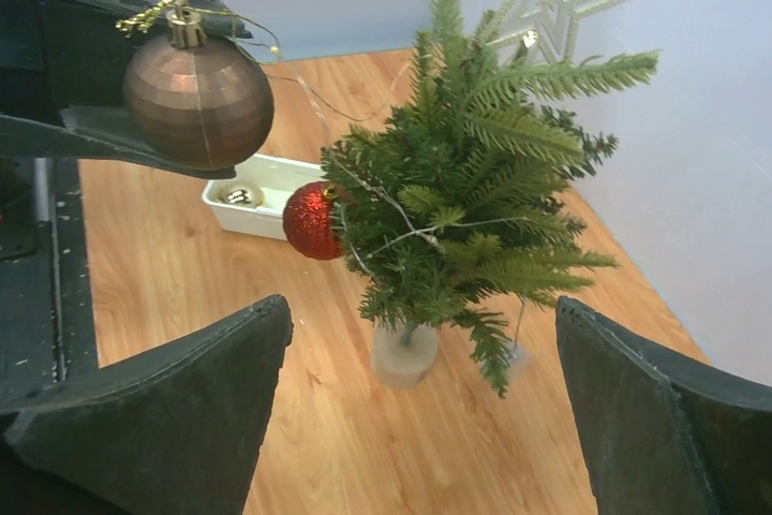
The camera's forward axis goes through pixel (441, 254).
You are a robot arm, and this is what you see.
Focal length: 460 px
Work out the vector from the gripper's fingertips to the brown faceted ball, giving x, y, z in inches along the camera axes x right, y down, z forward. [-2.8, -2.7, -0.2]
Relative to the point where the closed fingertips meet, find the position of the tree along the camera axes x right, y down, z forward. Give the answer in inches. [1.2, -1.2, 4.9]
